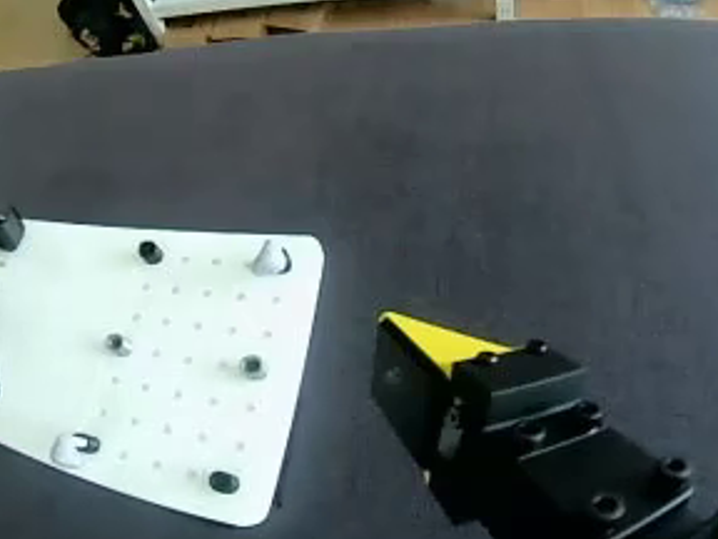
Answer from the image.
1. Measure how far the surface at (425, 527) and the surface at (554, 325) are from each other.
Straight-line distance, the surface at (425, 527) to the surface at (554, 325): 11.4 centimetres.
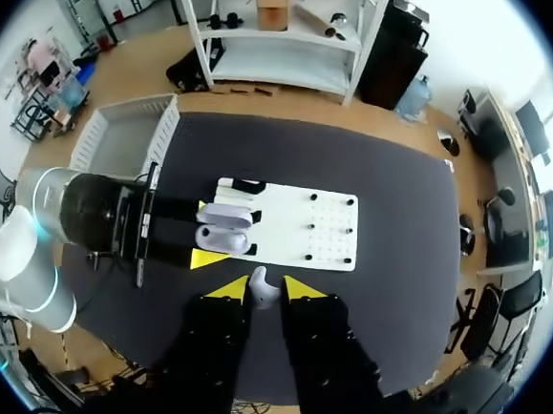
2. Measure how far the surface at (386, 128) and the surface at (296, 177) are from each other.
Straight-line distance, the surface at (386, 128) to the surface at (296, 177): 140.3 centimetres.
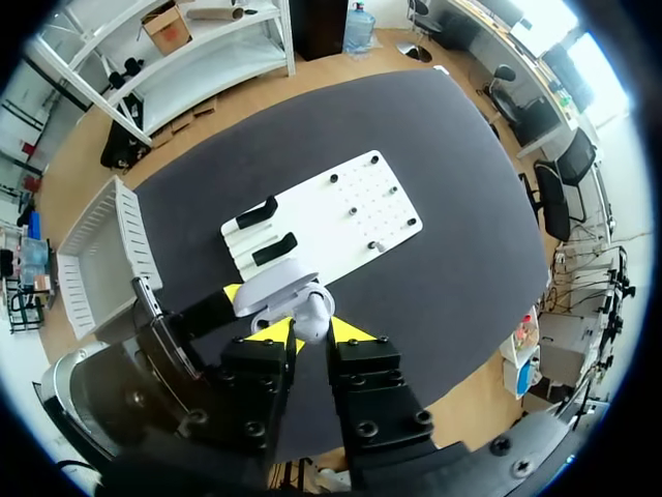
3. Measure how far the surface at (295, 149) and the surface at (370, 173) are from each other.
Straight-line distance, the surface at (295, 149) to the surface at (370, 173): 13.4 centimetres.
